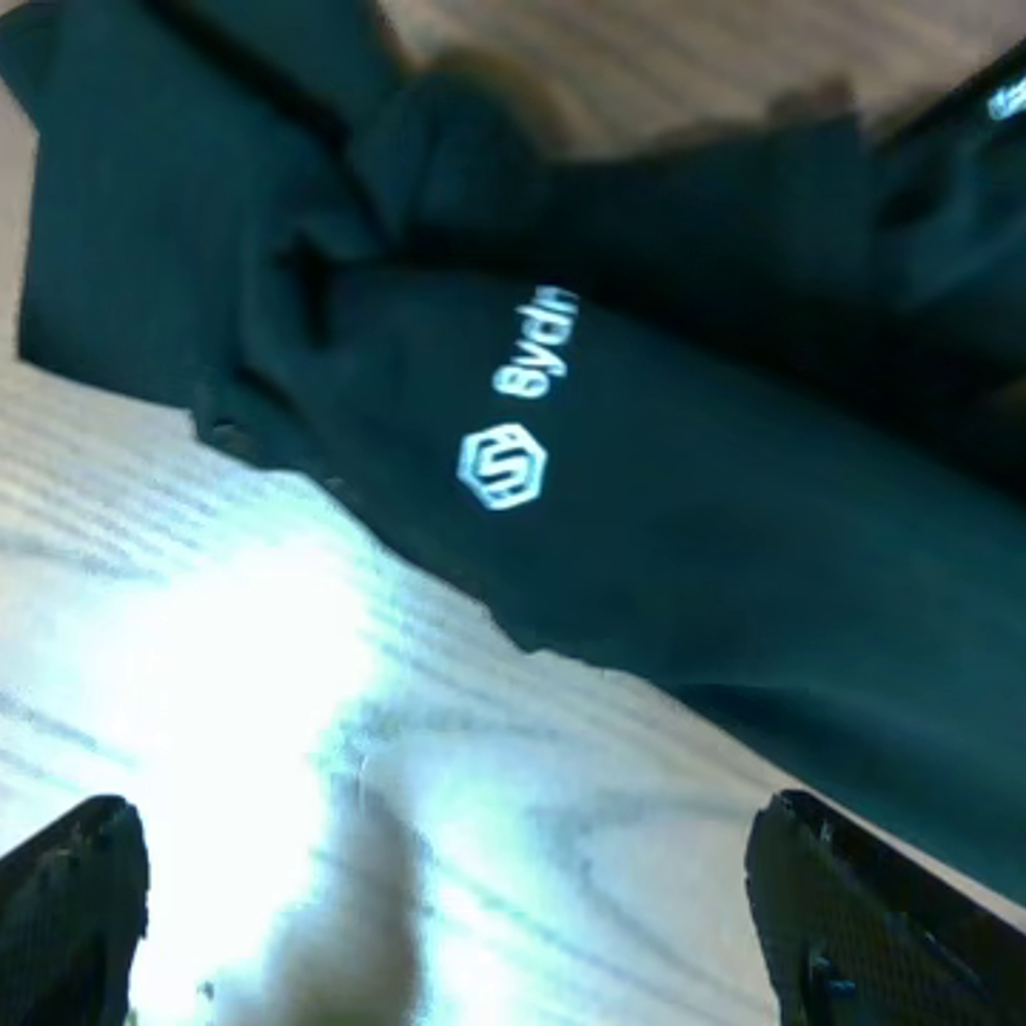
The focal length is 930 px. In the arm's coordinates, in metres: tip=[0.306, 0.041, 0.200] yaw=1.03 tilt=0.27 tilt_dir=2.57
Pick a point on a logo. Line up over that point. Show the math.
Logo: pixel (497, 457)
Spot straight below the gripper: (443, 517)
Offset right in the image: about 0.015 m
Offset up in the image: about 0.018 m
Image right, in the arm's axes = (cos(yaw), sin(yaw)) = (cos(1.03), sin(1.03)) = (0.515, 0.857)
Image up, in the arm's axes = (-sin(yaw), cos(yaw)) = (-0.857, 0.515)
Move = offset right * image right + offset up * image up = 0.015 * (0.515, 0.857) + 0.018 * (-0.857, 0.515) = (-0.008, 0.022) m
Target = tip + move = (0.306, 0.041) + (-0.008, 0.022) = (0.298, 0.063) m
Length of the move = sqrt((-0.008)^2 + 0.022^2) = 0.023 m
Lined up before the move (within 0.02 m)? 0.023 >= 0.02, so no
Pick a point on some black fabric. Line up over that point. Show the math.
Black fabric: pixel (326, 269)
Spot straight below the gripper: (443, 517)
Offset right in the image: about -0.036 m
Offset up in the image: about 0.071 m
Image right, in the arm's axes = (cos(yaw), sin(yaw)) = (cos(1.03), sin(1.03)) = (0.515, 0.857)
Image up, in the arm's axes = (-sin(yaw), cos(yaw)) = (-0.857, 0.515)
Move = offset right * image right + offset up * image up = -0.036 * (0.515, 0.857) + 0.071 * (-0.857, 0.515) = (-0.079, 0.006) m
Target = tip + move = (0.306, 0.041) + (-0.079, 0.006) = (0.227, 0.047) m
Length of the move = sqrt((-0.079)^2 + 0.006^2) = 0.079 m
Lined up before the move (within 0.02 m)? 0.079 >= 0.02, so no
